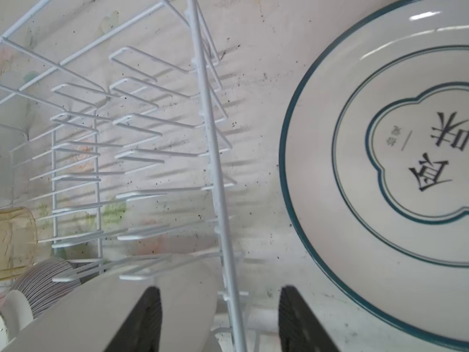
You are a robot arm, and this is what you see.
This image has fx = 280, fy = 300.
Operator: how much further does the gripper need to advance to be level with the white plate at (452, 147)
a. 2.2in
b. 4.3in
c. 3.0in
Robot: c
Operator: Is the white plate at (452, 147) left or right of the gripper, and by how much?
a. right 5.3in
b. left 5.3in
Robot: a
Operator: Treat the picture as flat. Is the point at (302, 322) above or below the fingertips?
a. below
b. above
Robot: a
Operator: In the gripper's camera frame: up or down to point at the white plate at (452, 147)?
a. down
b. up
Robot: b
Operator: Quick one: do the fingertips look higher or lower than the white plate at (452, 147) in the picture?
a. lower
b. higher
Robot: a
